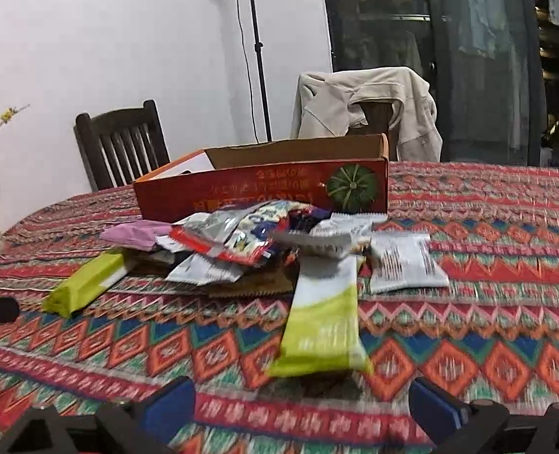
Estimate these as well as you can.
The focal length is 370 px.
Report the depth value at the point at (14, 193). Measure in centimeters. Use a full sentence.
The camera is separated from the point at (14, 193) by 74.2 centimeters.
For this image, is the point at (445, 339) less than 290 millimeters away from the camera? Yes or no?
Yes
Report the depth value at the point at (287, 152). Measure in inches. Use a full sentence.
The point at (287, 152) sits 24.5 inches from the camera.
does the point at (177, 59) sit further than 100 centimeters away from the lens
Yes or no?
Yes
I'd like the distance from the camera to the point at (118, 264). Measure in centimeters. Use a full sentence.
Relative to the camera, the point at (118, 264) sits at a depth of 34.6 centimeters.
